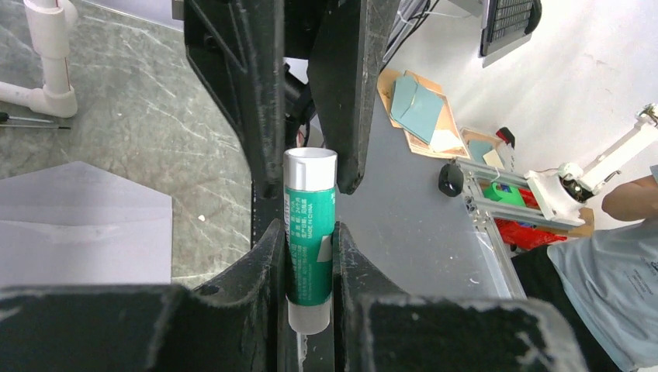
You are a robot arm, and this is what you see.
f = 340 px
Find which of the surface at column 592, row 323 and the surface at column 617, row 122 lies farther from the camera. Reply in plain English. When the surface at column 592, row 323 and the surface at column 617, row 122 are compared by camera distance, the farther is the surface at column 617, row 122.
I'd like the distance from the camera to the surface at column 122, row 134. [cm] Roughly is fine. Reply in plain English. The photo places the surface at column 122, row 134 at a depth of 51 cm.
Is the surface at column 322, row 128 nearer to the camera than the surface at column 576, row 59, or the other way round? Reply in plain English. In the depth comparison of the surface at column 576, row 59 and the surface at column 322, row 128, the closer one is the surface at column 322, row 128.
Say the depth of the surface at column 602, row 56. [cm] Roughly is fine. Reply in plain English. The depth of the surface at column 602, row 56 is 127 cm.
